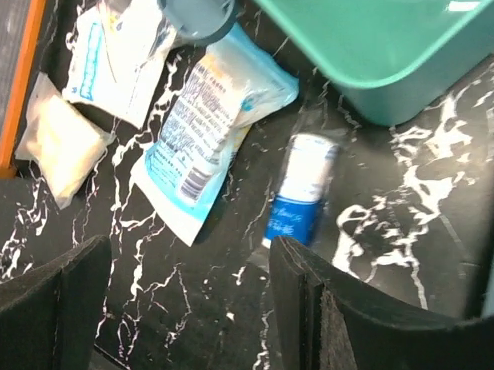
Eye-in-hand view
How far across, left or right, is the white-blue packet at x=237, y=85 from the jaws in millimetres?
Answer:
Estimate: 29 mm right.
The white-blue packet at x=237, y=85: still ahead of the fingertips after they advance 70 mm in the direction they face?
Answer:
yes
